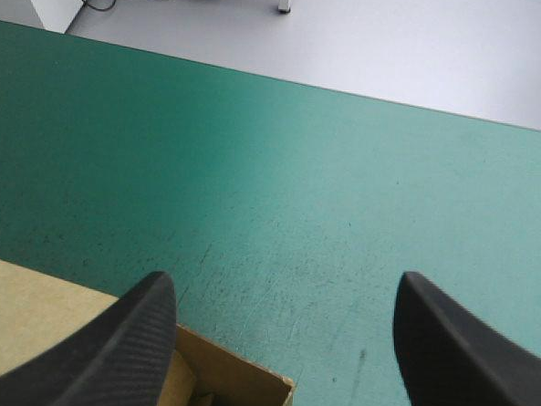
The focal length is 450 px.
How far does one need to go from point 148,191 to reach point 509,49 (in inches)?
61.61

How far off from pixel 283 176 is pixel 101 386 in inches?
19.65

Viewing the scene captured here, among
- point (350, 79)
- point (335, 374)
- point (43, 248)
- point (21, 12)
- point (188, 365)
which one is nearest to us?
point (188, 365)

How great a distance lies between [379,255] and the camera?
1.680 feet

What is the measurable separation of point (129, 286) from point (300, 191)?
0.226m

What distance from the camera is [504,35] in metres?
1.663

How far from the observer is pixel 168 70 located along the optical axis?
67.5 centimetres

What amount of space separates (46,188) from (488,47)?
160.2 cm

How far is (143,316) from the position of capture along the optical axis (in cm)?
9.9

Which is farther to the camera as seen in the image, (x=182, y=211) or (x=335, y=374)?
(x=182, y=211)

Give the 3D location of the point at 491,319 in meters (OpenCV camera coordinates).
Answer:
(0.229, 0.121, 0.473)

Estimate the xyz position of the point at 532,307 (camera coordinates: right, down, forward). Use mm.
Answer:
(276, 110, 480)

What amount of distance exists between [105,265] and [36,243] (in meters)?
0.086

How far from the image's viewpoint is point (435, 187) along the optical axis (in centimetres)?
56.3

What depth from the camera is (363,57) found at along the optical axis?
159.6 centimetres

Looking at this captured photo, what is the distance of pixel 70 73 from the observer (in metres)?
0.669

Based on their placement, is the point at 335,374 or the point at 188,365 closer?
the point at 188,365

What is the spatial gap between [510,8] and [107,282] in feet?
6.203

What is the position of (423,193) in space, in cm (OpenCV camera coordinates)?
(19.0, -1.1, 55.7)

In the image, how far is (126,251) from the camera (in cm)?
51.4

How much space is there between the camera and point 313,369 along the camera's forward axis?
1.465 feet

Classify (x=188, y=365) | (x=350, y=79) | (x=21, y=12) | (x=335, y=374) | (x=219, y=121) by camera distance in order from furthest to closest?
(x=350, y=79), (x=21, y=12), (x=219, y=121), (x=335, y=374), (x=188, y=365)

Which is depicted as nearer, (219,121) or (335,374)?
(335,374)
